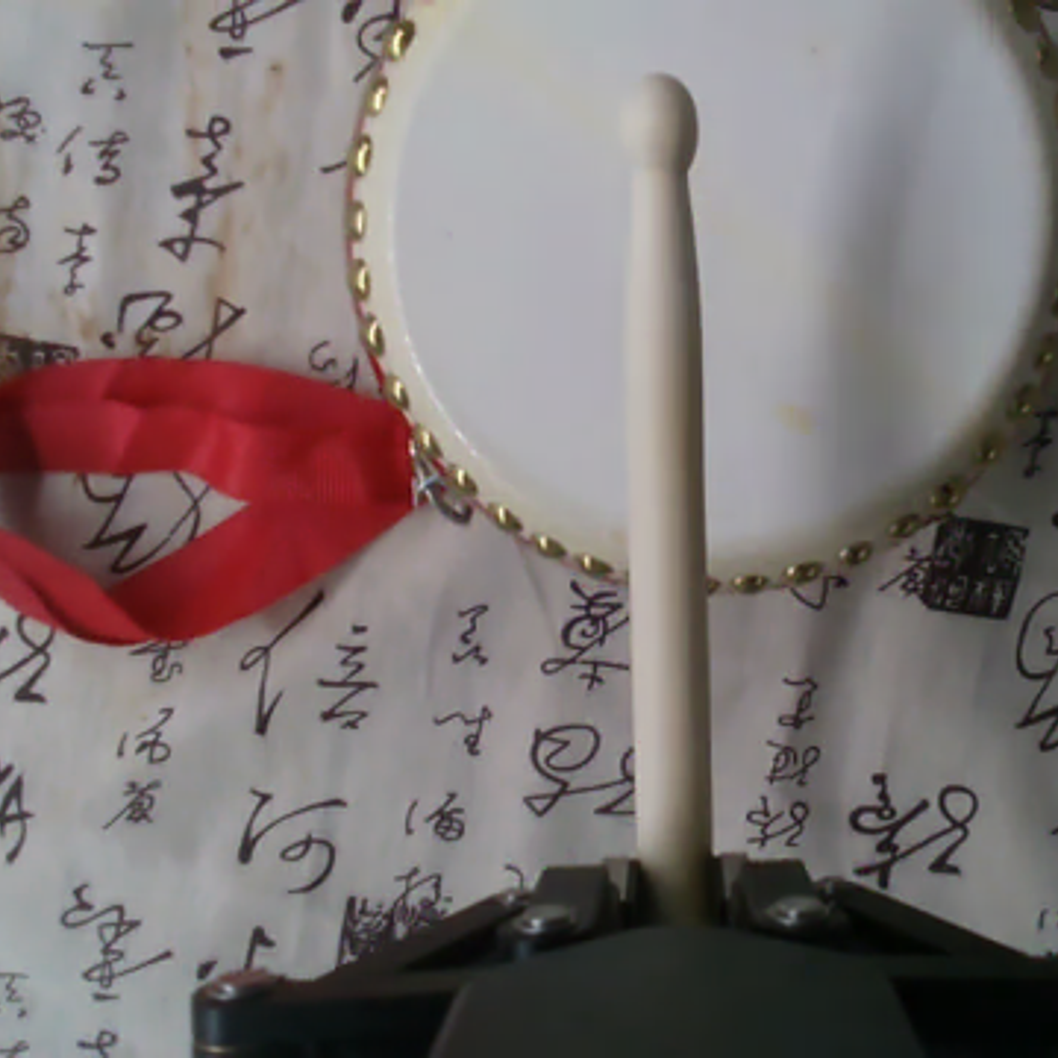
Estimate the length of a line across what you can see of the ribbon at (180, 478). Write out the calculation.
True size ~ 8.4 cm
Edge pixels: (180, 362), (180, 639)
Apparent size = 639 - 362 = 277 px
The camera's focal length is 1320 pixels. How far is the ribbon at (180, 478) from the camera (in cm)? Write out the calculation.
Depth = focal length * true size / apparent size = 1320 * 8.4 / 277 = 40.0 cm
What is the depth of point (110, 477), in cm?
41.6
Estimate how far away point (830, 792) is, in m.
0.429
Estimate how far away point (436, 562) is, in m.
0.418
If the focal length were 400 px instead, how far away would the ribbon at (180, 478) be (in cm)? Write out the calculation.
Depth = focal length * true size / apparent size = 400 * 8.4 / 277 = 12.1 cm
